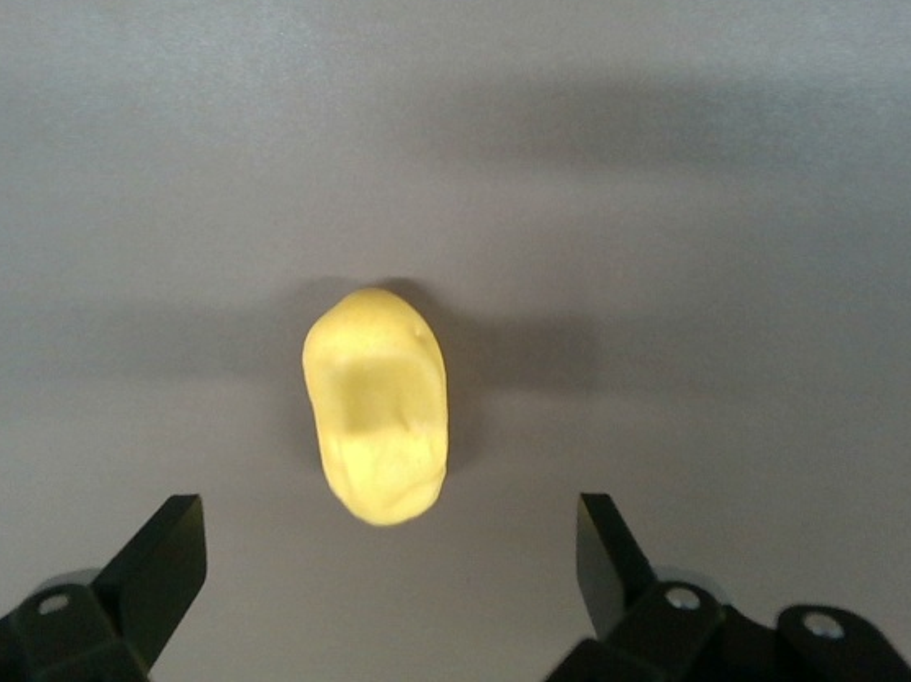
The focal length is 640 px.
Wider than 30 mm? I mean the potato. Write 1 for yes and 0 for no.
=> 1
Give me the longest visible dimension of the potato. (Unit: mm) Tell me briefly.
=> That's around 88 mm.
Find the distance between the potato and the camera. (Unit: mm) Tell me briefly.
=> Approximately 224 mm.
